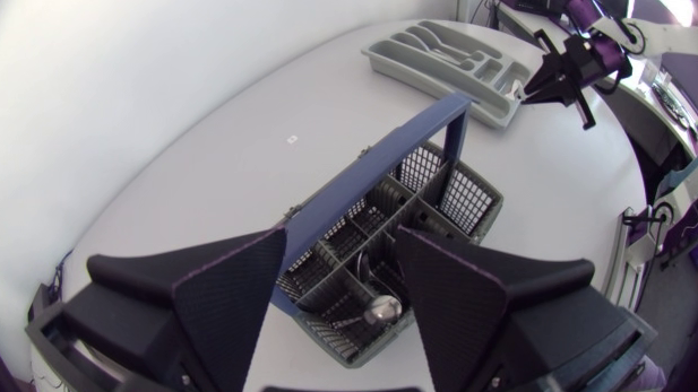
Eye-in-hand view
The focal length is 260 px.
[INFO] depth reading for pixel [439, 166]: 0.28 metres
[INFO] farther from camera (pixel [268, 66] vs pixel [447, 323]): Pixel [268, 66]
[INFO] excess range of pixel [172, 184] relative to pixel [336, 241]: 0.13 metres
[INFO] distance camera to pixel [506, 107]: 0.42 metres
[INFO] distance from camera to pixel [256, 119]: 0.52 metres
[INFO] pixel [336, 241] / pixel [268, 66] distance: 0.54 metres
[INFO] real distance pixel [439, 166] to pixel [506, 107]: 0.29 metres
